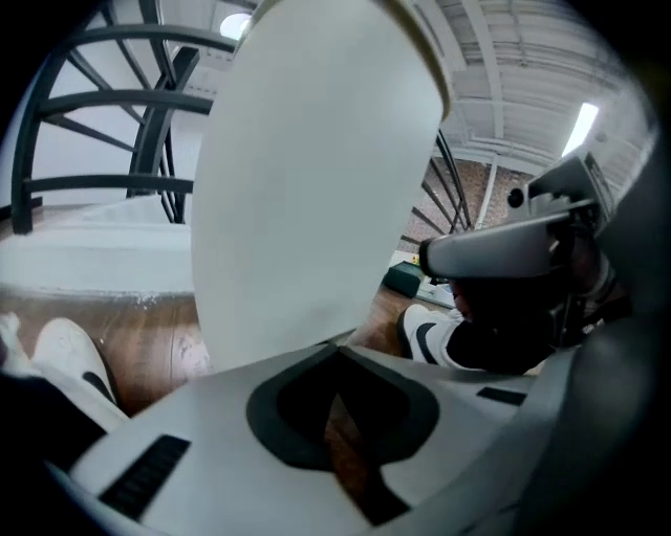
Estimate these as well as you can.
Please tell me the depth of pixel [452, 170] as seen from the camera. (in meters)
1.126 m
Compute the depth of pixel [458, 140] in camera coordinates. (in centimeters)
279.9 cm
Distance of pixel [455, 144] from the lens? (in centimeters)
288.6 cm
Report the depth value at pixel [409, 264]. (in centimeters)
80.8 cm
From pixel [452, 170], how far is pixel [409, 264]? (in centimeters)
115.2 cm
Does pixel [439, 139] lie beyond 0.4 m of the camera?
yes
